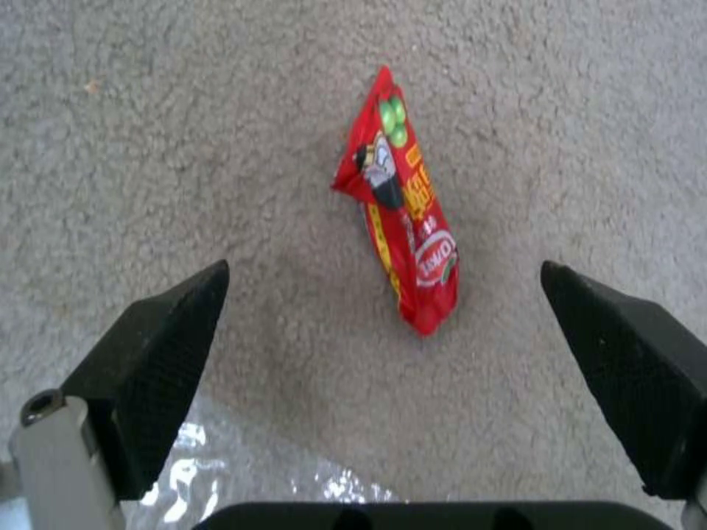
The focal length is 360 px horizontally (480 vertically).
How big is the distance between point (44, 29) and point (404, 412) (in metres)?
0.162

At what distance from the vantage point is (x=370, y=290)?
139 mm

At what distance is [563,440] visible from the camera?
0.486 feet

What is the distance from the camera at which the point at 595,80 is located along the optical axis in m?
0.163

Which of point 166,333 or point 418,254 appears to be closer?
point 166,333

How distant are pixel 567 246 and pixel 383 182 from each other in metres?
0.089

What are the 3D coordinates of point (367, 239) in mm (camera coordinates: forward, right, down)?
(140, 6, -8)

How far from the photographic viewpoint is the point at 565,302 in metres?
0.111

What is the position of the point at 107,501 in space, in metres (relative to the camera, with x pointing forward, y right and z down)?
(0.063, -0.042, 0.031)

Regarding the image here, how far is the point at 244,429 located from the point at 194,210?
61 mm

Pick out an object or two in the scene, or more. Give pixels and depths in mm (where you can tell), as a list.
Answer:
- carpet [146, 148]: 128 mm
- clear plastic scrap [244, 472]

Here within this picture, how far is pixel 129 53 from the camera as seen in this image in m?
0.129

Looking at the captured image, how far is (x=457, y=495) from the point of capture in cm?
13.9

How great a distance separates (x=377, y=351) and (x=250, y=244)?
5.6 cm

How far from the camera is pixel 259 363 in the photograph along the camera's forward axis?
0.130 m

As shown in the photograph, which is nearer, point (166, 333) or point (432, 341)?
point (166, 333)

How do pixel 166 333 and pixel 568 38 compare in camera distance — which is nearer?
pixel 166 333

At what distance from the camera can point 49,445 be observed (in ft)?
0.202
